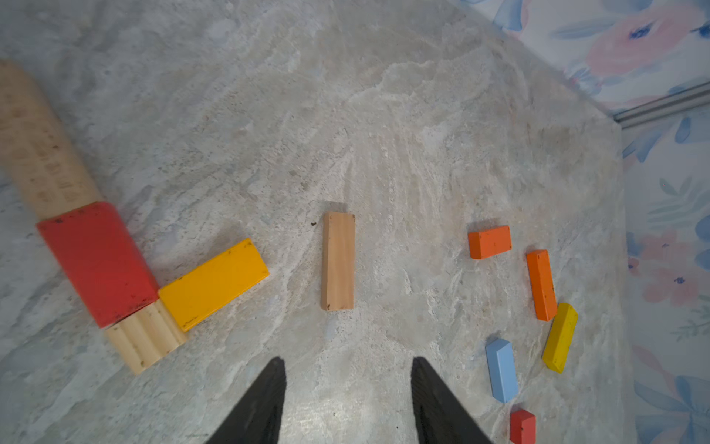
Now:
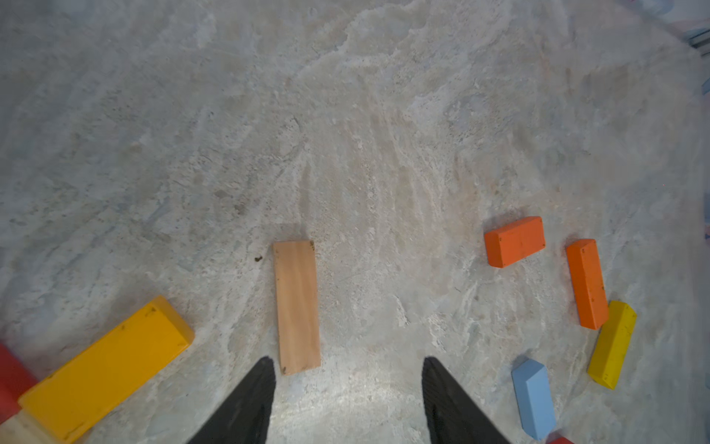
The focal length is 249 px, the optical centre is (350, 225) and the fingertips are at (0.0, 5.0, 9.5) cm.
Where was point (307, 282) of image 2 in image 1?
[348, 245]
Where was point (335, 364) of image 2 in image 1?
[359, 314]
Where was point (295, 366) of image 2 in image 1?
[336, 305]
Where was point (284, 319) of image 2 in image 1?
[331, 269]
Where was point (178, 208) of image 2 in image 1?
[264, 178]
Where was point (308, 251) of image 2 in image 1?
[351, 222]
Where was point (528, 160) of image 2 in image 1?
[500, 184]
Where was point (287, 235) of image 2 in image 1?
[333, 210]
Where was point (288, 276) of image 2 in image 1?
[336, 237]
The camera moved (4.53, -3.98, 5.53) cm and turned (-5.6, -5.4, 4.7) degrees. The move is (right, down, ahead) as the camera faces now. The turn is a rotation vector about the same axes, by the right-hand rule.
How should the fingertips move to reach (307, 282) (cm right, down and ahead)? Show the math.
Same point in image 1: (348, 245)
Lens distortion: small
Without the rotation = (348, 245) rotated by (5.6, 5.4, -4.7) degrees = (372, 220)
Parallax in x = 372 - 307 = 65 px
Pixels from centre = 372 - 350 = 22 px
Depth = (focal length * move right - pixels from centre * move ahead) / parallax = (249 * 4.53 - 22 * 5.53) / 65 = (1127.97 - 121.66) / 65 = 1006.31 / 65 = 15.5 cm
Right of the camera ≈ -2.6 cm
Down from the camera ≈ 3.3 cm
Offset = (right, down, depth) - fingertips = (-2.6, 3.3, 15.5) - (0.0, 5.0, 9.5) = (-2.6, -1.7, 6.0) cm
If I closed now, would that point be between the fingertips? no
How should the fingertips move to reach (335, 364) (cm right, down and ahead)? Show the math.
Same point in image 1: (359, 314)
Lens distortion: small
Without the rotation = (359, 314) rotated by (5.6, 5.4, -4.7) degrees = (388, 286)
Parallax in y = 286 - 364 = -78 px
Pixels from centre = 286 - 225 = 61 px
Depth = (focal length * move down - pixels from centre * move ahead) / parallax = (249 * (-3.98) - 61 * 5.53) / (-78) = (-991.02 - 337.33) / (-78) = -1328.35 / (-78) = 17.0 cm
Right of the camera ≈ -1.0 cm
Down from the camera ≈ 8.8 cm
Offset = (right, down, depth) - fingertips = (-1.0, 8.8, 17.0) - (0.0, 5.0, 9.5) = (-1.0, 3.8, 7.5) cm
If I closed now, would that point be between the fingertips? no
